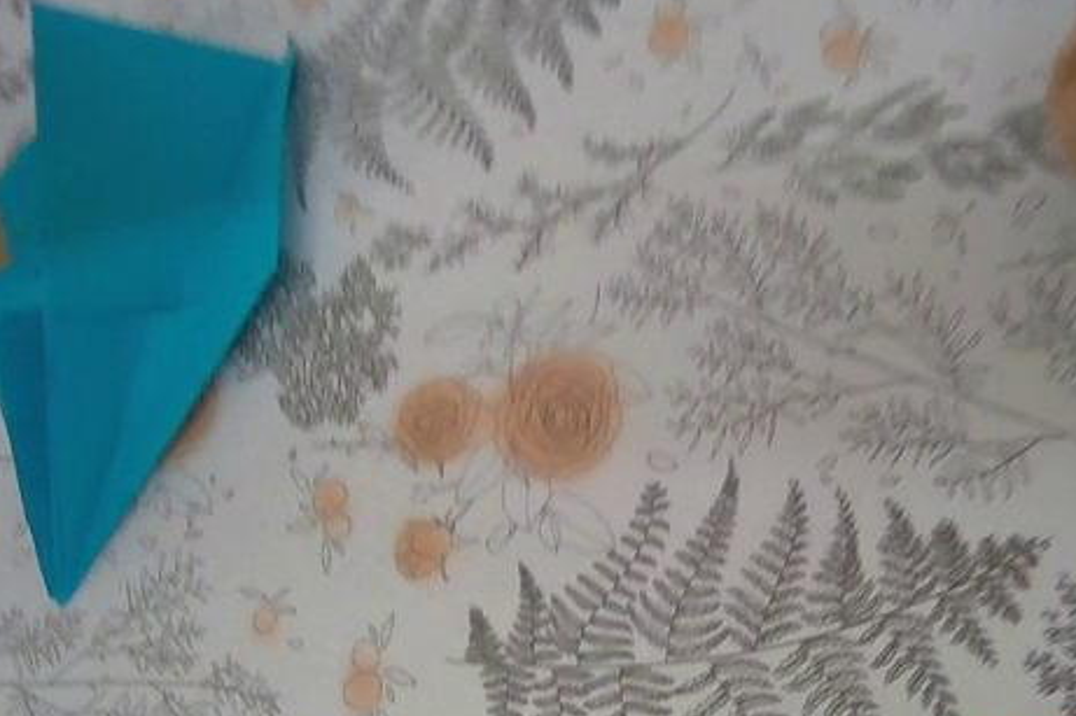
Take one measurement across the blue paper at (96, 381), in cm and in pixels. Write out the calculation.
Physical size ≈ 19.2 cm
Opposite edges: (47, 588), (179, 39)
Apparent size = sqrt((179 - 47)^2 + (588 - 39)^2) = 565 px
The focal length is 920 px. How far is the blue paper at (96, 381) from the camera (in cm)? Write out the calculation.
Depth = focal length * physical size / apparent size = 920 * 19.2 / 565 = 31.3 cm
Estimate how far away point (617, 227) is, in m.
0.28
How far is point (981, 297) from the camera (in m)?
0.25
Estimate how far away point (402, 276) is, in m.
0.30
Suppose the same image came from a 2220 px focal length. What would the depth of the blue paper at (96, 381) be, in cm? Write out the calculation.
Depth = focal length * physical size / apparent size = 2220 * 19.2 / 565 = 75.4 cm
